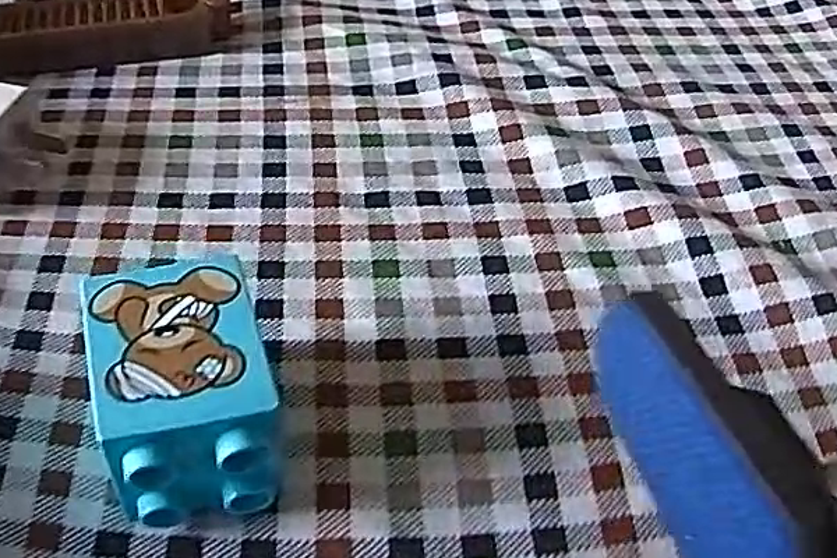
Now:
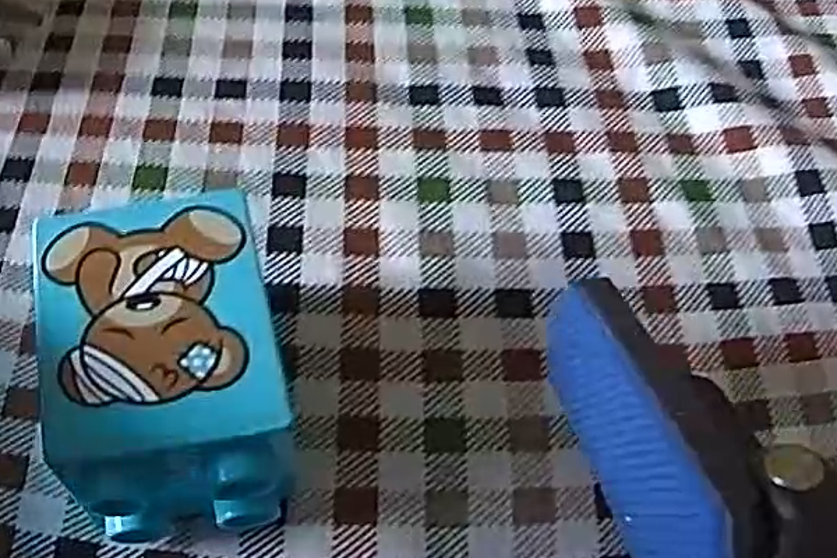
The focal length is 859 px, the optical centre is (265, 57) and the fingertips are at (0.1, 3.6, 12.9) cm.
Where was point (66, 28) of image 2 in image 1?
[85, 157]
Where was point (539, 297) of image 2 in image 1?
[473, 343]
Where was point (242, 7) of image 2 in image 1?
[228, 138]
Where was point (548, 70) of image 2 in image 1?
[478, 176]
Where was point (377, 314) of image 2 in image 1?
[343, 359]
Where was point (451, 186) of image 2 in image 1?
[399, 265]
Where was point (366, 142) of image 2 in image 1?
[331, 237]
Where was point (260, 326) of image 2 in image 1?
[254, 345]
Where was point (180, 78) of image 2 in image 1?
[181, 194]
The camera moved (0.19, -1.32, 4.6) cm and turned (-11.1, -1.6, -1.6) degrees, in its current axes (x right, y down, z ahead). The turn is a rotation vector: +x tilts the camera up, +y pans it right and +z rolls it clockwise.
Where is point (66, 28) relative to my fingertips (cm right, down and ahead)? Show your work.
In image 1: (85, 157)
Lens distortion: small
Corrected for the turn = (85, 157) rotated by (11.1, 1.6, 1.6) degrees = (110, -15)
Disparity in x = 110 − 66 = 44 px
Pixels from centre = 110 − 265 = -155 px
Depth = (focal length × move right − pixels from centre × move ahead) ÷ disparity = (859 × 0.19 − (-155) × 4.6) ÷ 44 = (163.21 − (-713)) ÷ 44 = 876.21 ÷ 44 = 19.9 cm
Right of the camera = (x − centre x) × depth ÷ focal length = (66 − 265) × 19.9 ÷ 859 = -4.6 cm
Down from the camera = (y − centre y) × depth ÷ focal length = (28 − 57) × 19.9 ÷ 859 = -0.7 cm
From the fingertips = (right, down, depth) − fingertips = (-4.6, -0.7, 19.9) − (0.1, 3.6, 12.9) = (-4.7, -4.3, 7.0) cm
Would closing now pinch that exact spot? no
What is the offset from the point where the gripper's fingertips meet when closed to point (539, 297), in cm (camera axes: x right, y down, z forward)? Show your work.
In image 1: (473, 343)
Lens distortion: large, but it has little effect on this depth
Corrected for the turn = (473, 343) rotated by (11.1, 1.6, 1.6) degrees = (483, 174)
Disparity in y = 174 − 297 = -123 px
Pixels from centre = 174 − 57 = 117 px
Depth = (focal length × move down − pixels from centre × move ahead) ÷ disparity = (859 × (-1.32) − 117 × 4.6) ÷ (-123) = (-1133.88 − 538.2) ÷ (-123) = -1672.08 ÷ (-123) = 13.6 cm
Right of the camera ≈ 4.6 cm
Down from the camera ≈ 4.1 cm
From the fingertips = (right, down, depth) − fingertips = (4.6, 4.1, 13.6) − (0.1, 3.6, 12.9) = (4.5, 0.5, 0.7) cm
Would closing now pinch that exact spot? maybe
